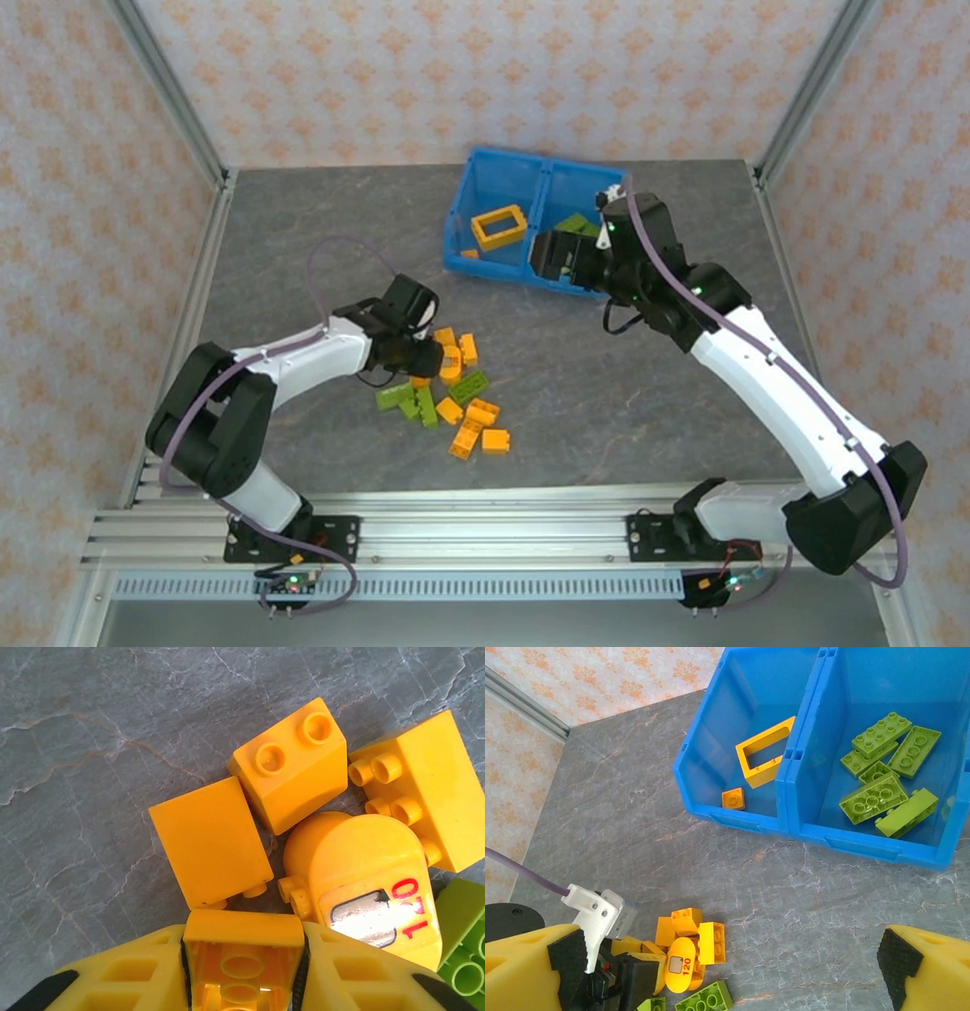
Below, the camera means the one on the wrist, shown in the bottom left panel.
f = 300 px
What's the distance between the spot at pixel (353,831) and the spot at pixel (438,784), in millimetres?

Roughly 30 millimetres.

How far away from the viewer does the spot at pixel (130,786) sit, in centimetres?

Roughly 11.1 centimetres.

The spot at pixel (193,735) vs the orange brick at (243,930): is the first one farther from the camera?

Yes.

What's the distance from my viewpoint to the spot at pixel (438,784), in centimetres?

Roughly 9.1 centimetres.

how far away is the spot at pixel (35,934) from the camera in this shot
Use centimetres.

Roughly 11.1 centimetres.

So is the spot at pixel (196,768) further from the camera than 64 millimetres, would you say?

Yes.

